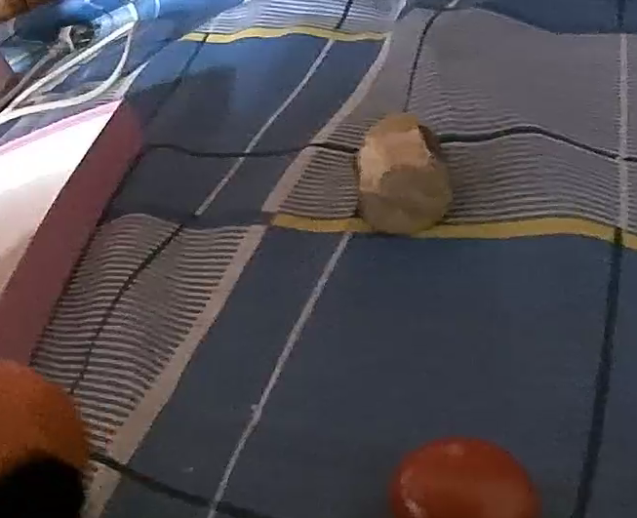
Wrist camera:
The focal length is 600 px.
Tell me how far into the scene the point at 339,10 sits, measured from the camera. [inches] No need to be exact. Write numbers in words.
fourteen inches
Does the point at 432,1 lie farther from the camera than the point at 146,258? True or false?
true
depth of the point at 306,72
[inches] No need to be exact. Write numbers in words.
thirteen inches
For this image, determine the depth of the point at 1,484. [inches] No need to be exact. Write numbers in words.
four inches
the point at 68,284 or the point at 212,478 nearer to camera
the point at 212,478
